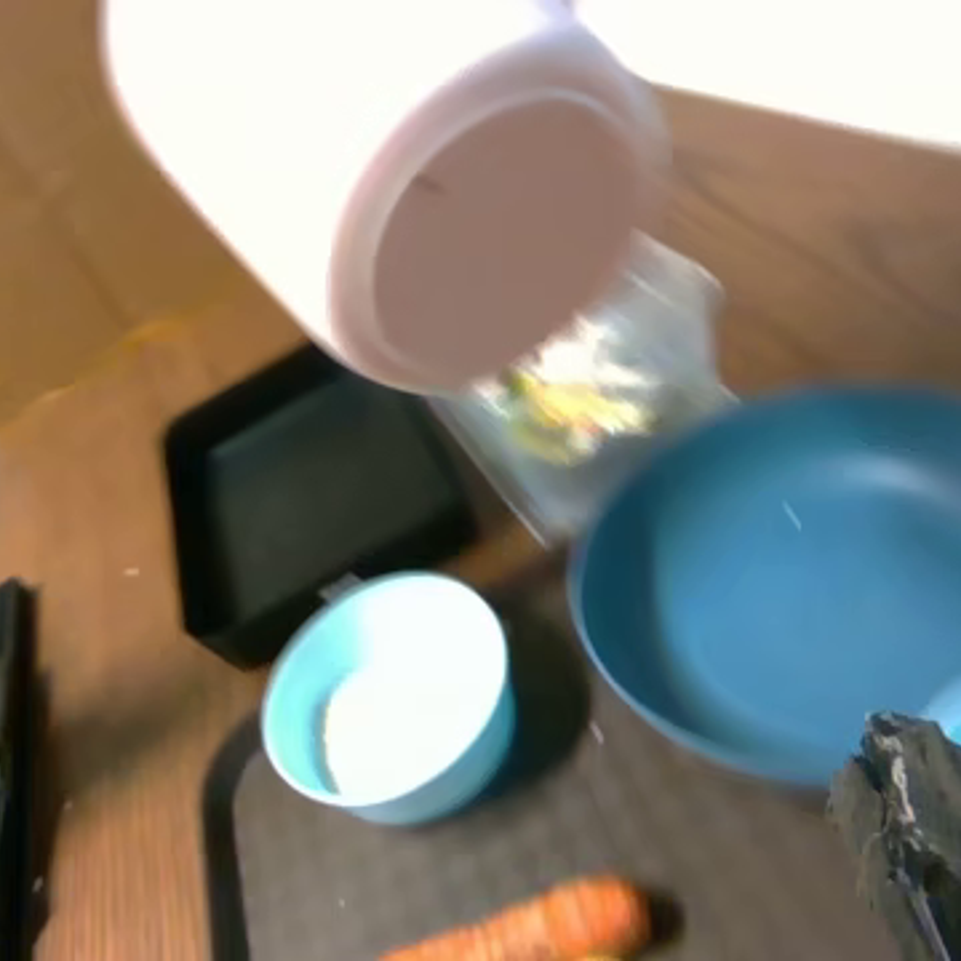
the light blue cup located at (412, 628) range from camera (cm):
44.0
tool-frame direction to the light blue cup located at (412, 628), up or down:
down
